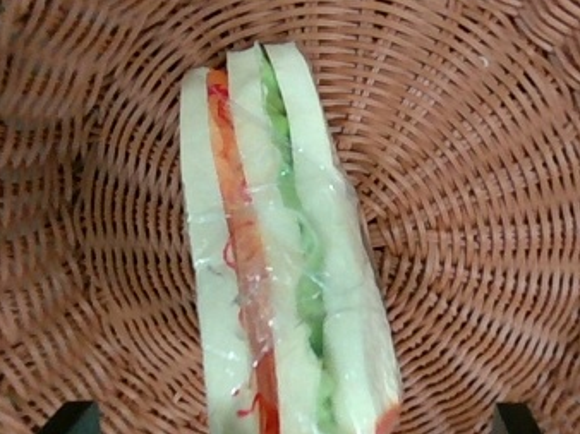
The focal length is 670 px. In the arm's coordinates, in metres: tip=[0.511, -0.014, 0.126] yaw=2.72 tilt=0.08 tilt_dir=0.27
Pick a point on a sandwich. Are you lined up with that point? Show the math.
Sandwich: pixel (287, 295)
Where the gripper would land: (305, 399)
Offset right in the image ≈ -0.007 m
Offset up in the image ≈ 0.021 m
Image right, in the arm's axes = (cos(yaw), sin(yaw)) = (cos(2.72), sin(2.72)) = (-0.912, 0.409)
Image up, in the arm's axes = (-sin(yaw), cos(yaw)) = (-0.409, -0.912)
Move = offset right × image right + offset up × image up = -0.007 × (-0.912, 0.409) + 0.021 × (-0.409, -0.912) = (-0.002, -0.022) m
Target = tip + move = (0.511, -0.014) + (-0.002, -0.022) = (0.509, -0.036) m
Length of the move = √((-0.002)² + (-0.022)²) = 0.022 m
Lined up (within 0.02 m)? 0.022 ≥ 0.02, so no
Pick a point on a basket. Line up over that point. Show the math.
Basket: pixel (536, 124)
Where the gripper would land: (305, 399)
Offset right in the image ≈ 0.078 m
Offset up in the image ≈ 0.059 m
Image right, in the arm's axes = (cos(yaw), sin(yaw)) = (cos(2.72), sin(2.72)) = (-0.912, 0.409)
Image up, in the arm's axes = (-sin(yaw), cos(yaw)) = (-0.409, -0.912)
Move = offset right × image right + offset up × image up = 0.078 × (-0.912, 0.409) + 0.059 × (-0.409, -0.912) = (-0.095, -0.022) m
Target = tip + move = (0.511, -0.014) + (-0.095, -0.022) = (0.416, -0.036) m
Length of the move = √((-0.095)² + (-0.022)²) = 0.098 m
Lined up before moving (within 0.02 m)? 0.098 ≥ 0.02, so no
